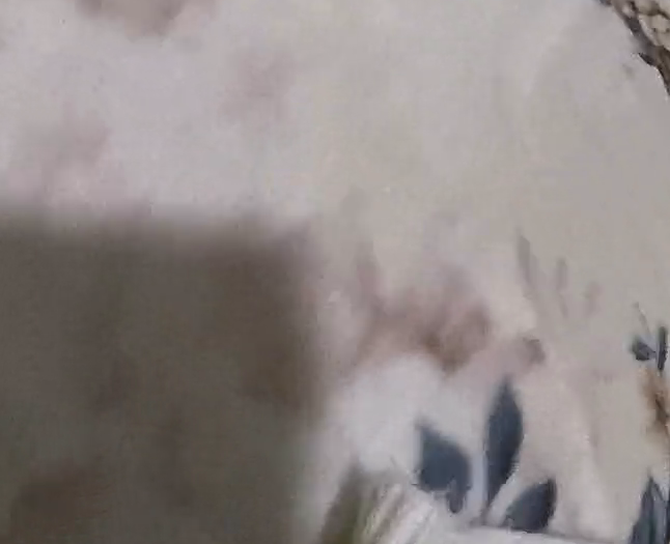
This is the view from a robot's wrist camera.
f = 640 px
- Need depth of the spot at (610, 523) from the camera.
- 14.9 centimetres
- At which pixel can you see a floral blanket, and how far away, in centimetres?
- (252, 13), 12.6 centimetres
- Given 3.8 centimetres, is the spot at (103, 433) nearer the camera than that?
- No
